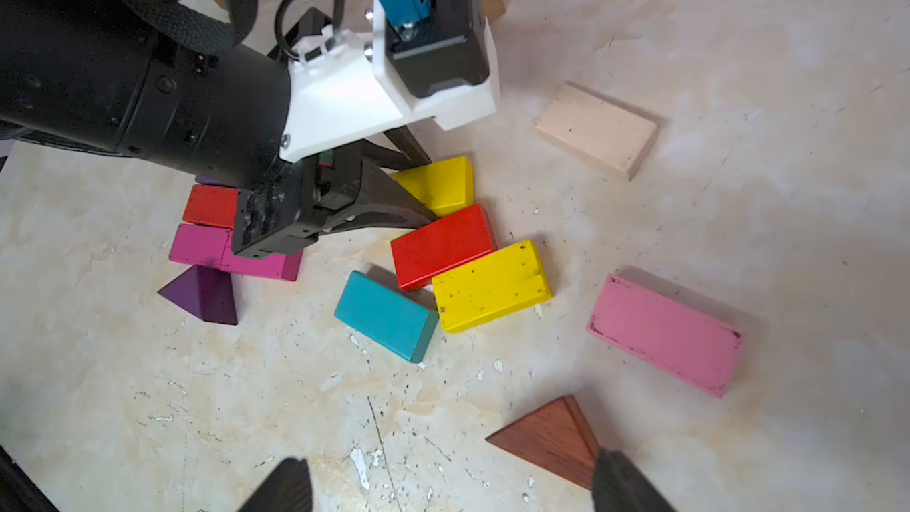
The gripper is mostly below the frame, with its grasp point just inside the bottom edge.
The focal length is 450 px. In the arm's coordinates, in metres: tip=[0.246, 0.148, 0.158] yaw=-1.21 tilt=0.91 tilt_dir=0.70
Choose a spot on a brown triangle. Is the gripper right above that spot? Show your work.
Brown triangle: pixel (553, 439)
Going straight down, the gripper lands at: (558, 447)
Error right in the image: about -0.002 m
Error up in the image: about 0.003 m
Image right, in the arm's axes = (cos(yaw), sin(yaw)) = (cos(-1.21), sin(-1.21)) = (0.353, -0.936)
Image up, in the arm's axes = (-sin(yaw), cos(yaw)) = (0.936, 0.353)
Move = error right * image right + error up * image up = -0.002 * (0.353, -0.936) + 0.003 * (0.936, 0.353) = (0.002, 0.003) m
New position = tip + move = (0.246, 0.148) + (0.002, 0.003) = (0.248, 0.151) m
Distance to move = sqrt(0.002^2 + 0.003^2) = 0.004 m
Lined up (within 0.02 m)? 0.004 < 0.02, so yes
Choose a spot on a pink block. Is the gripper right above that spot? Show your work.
Pink block: pixel (665, 335)
Going straight down, the gripper lands at: (558, 447)
Error right in the image: about 0.050 m
Error up in the image: about 0.044 m
Image right, in the arm's axes = (cos(yaw), sin(yaw)) = (cos(-1.21), sin(-1.21)) = (0.353, -0.936)
Image up, in the arm's axes = (-sin(yaw), cos(yaw)) = (0.936, 0.353)
Move = error right * image right + error up * image up = 0.050 * (0.353, -0.936) + 0.044 * (0.936, 0.353) = (0.059, -0.031) m
New position = tip + move = (0.246, 0.148) + (0.059, -0.031) = (0.305, 0.117) m
Distance to move = sqrt(0.059^2 + (-0.031)^2) = 0.067 m
Lined up (within 0.02 m)? 0.067 >= 0.02, so no
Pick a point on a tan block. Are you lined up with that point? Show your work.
Tan block: pixel (594, 130)
Going straight down, the gripper lands at: (558, 447)
Error right in the image: about 0.030 m
Error up in the image: about 0.150 m
Image right, in the arm's axes = (cos(yaw), sin(yaw)) = (cos(-1.21), sin(-1.21)) = (0.353, -0.936)
Image up, in the arm's axes = (-sin(yaw), cos(yaw)) = (0.936, 0.353)
Move = error right * image right + error up * image up = 0.030 * (0.353, -0.936) + 0.150 * (0.936, 0.353) = (0.151, 0.025) m
New position = tip + move = (0.246, 0.148) + (0.151, 0.025) = (0.397, 0.173) m
Distance to move = sqrt(0.151^2 + 0.025^2) = 0.153 m
Lined up (within 0.02 m)? 0.153 >= 0.02, so no
